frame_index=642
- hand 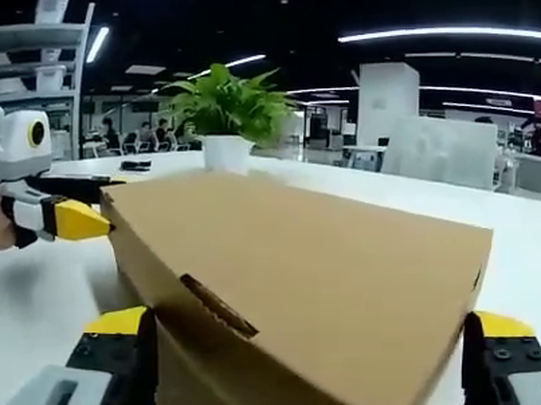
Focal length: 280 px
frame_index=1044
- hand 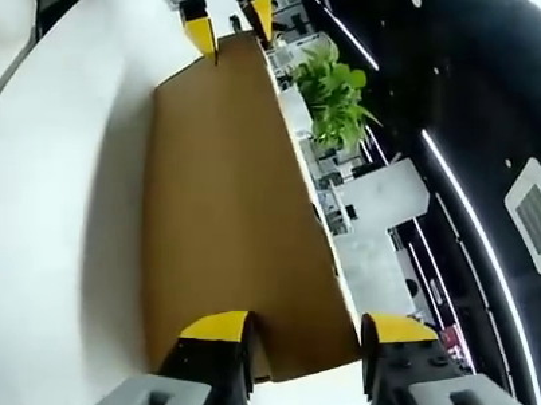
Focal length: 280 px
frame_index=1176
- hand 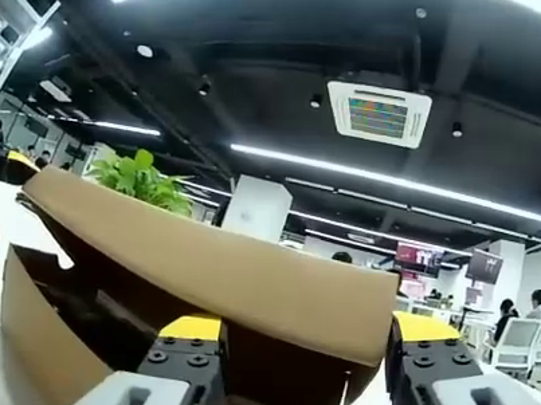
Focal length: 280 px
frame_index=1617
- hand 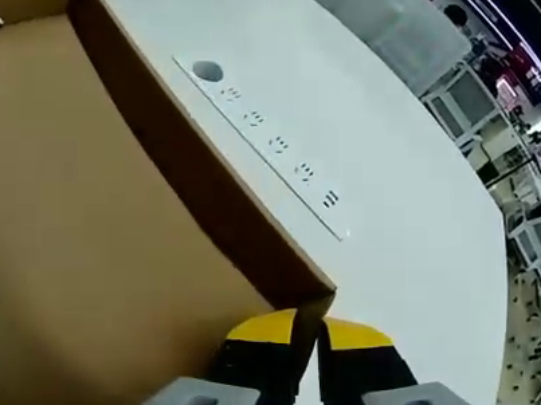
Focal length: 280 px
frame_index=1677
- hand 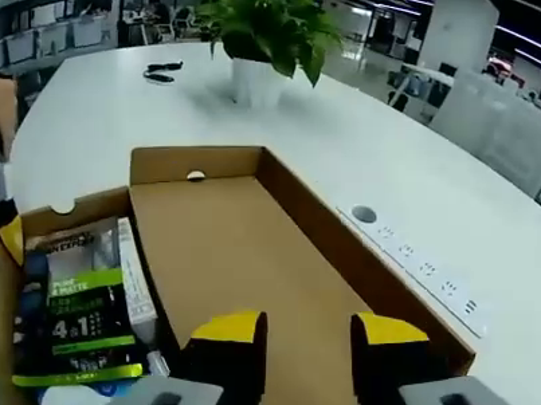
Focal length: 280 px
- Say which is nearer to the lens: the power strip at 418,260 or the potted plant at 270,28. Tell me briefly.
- I'd say the power strip.
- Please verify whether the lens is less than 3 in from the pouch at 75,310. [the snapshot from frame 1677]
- no
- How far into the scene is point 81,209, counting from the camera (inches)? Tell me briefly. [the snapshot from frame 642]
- Around 7 in.
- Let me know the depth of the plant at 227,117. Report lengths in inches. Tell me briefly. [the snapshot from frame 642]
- Roughly 29 in.
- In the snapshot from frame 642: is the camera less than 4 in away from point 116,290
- no
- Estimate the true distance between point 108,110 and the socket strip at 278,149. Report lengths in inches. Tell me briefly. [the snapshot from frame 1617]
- approx 8 in
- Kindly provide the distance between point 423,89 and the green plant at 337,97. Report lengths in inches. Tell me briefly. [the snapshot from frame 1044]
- Looks like 141 in.
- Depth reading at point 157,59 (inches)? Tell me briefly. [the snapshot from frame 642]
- Depth: 196 in.
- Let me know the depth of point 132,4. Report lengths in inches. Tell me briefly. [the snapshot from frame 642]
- Roughly 108 in from the viewpoint.
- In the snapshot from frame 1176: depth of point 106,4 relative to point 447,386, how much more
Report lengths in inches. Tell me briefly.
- 84 in.
